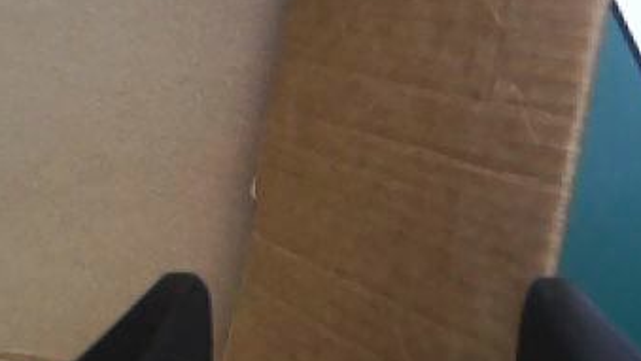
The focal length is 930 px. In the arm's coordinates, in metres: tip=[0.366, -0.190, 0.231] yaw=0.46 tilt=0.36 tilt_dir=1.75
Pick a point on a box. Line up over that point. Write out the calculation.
Box: pixel (19, 29)
Where the gripper would land: (303, 194)
Offset right in the picture: about -0.082 m
Offset up in the picture: about 0.047 m
Picture right, in the arm's axes = (cos(yaw), sin(yaw)) = (cos(0.46), sin(0.46)) = (0.896, 0.444)
Picture up, in the arm's axes = (-sin(yaw), cos(yaw)) = (-0.444, 0.896)
Move = offset right * picture right + offset up * picture up = -0.082 * (0.896, 0.444) + 0.047 * (-0.444, 0.896) = (-0.094, 0.006) m
New position = tip + move = (0.366, -0.190) + (-0.094, 0.006) = (0.272, -0.184) m
Length of the move = sqrt((-0.094)^2 + 0.006^2) = 0.094 m
Lined up before the move (within 0.02 m)? 0.094 >= 0.02, so no
